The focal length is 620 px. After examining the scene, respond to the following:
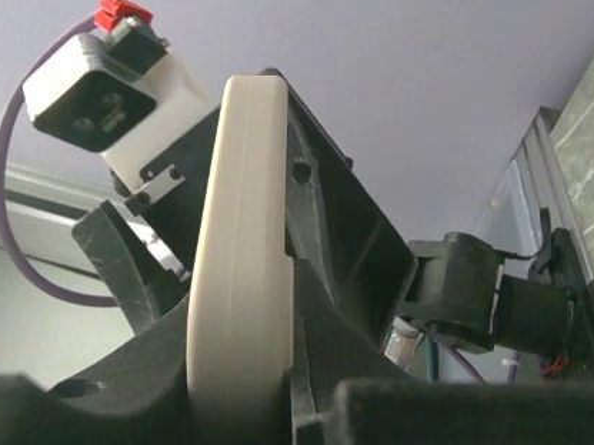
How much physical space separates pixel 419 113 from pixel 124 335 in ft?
9.477

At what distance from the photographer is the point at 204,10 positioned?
0.707m

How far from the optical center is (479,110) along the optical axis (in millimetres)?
742

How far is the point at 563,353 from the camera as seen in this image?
0.522m

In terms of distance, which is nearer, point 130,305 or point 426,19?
point 130,305

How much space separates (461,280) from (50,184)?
0.636 metres

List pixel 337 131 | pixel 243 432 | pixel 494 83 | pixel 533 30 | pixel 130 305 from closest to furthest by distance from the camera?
pixel 243 432, pixel 130 305, pixel 533 30, pixel 494 83, pixel 337 131

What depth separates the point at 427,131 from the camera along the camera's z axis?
77.2 cm

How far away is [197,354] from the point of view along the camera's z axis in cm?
7.7

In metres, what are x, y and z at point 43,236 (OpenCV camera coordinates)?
(-1.438, 0.075, 3.491)

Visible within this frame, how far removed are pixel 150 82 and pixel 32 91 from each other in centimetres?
4.9

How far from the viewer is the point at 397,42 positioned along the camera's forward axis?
2.295ft

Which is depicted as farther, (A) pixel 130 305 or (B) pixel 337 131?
(B) pixel 337 131

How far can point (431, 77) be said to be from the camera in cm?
72.2

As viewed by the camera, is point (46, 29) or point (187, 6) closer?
point (187, 6)

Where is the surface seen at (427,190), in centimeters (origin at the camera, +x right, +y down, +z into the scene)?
(17.4, -4.4, 82.9)

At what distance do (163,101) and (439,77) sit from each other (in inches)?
20.46

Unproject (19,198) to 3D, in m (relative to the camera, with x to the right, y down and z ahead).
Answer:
(-0.434, -0.037, 0.958)

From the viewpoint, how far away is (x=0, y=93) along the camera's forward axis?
2.706 feet

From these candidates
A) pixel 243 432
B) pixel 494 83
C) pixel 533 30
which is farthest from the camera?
pixel 494 83

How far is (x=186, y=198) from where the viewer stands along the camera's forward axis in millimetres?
276

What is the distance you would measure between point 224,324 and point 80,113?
20.3 centimetres
